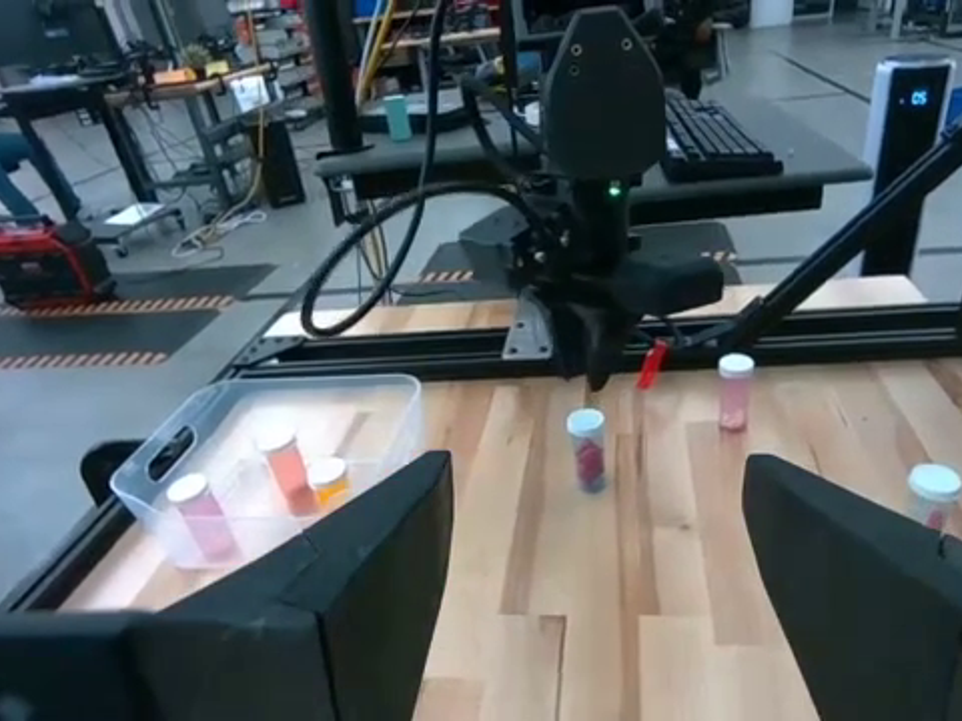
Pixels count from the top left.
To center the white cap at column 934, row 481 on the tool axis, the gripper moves 0.219 meters to the right and 0.137 meters down.
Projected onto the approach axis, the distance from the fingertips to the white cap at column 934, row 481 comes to 0.237 meters.
